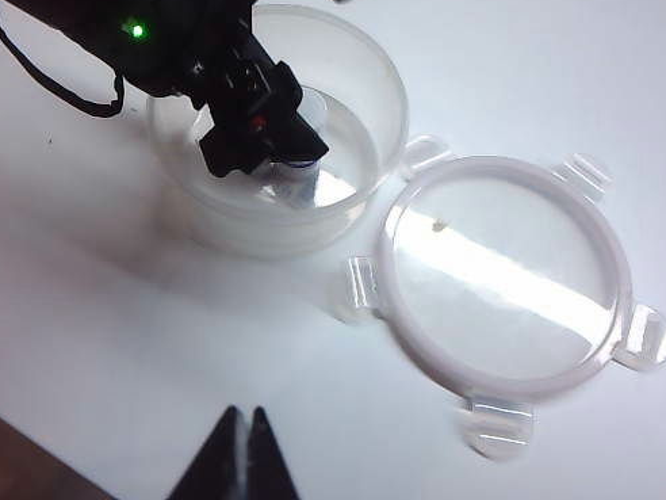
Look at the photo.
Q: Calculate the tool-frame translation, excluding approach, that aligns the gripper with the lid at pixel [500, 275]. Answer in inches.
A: The sideways and vertical offset from the gripper's axis to the lid at pixel [500, 275] is 5.2 inches to the right and 7.1 inches down.
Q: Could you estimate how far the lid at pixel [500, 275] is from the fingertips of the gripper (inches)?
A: The separation between the fingertips and the lid at pixel [500, 275] measures 12.9 inches.
